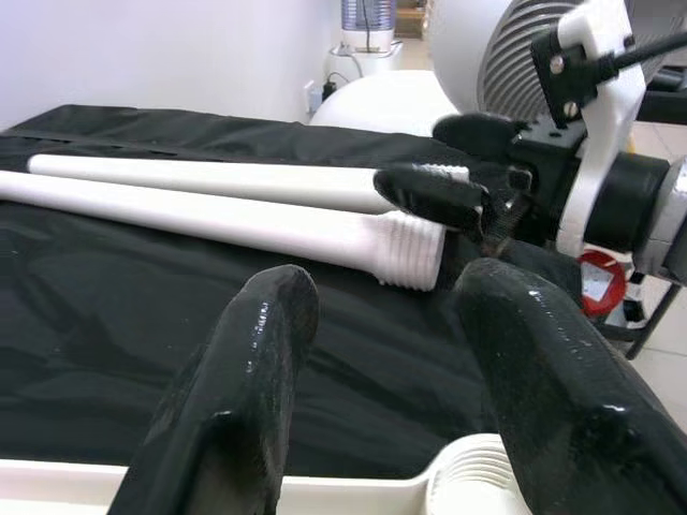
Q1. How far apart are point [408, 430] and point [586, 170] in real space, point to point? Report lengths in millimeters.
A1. Approximately 140 millimeters.

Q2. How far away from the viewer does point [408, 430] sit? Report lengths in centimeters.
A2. Approximately 18.8 centimeters.

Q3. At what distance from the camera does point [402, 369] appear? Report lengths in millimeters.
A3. Close to 212 millimeters.

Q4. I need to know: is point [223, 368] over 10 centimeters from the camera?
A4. No.

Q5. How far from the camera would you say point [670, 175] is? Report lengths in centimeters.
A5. Maybe 18.7 centimeters.

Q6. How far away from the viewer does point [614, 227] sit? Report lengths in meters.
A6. Close to 0.198 meters.

